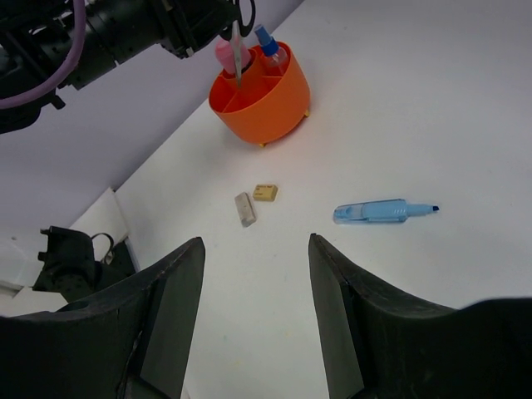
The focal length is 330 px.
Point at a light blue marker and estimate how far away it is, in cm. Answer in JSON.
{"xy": [392, 211], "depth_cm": 36.1}
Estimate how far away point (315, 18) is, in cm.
65.2
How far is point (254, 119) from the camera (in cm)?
47.0
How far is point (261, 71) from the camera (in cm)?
46.6
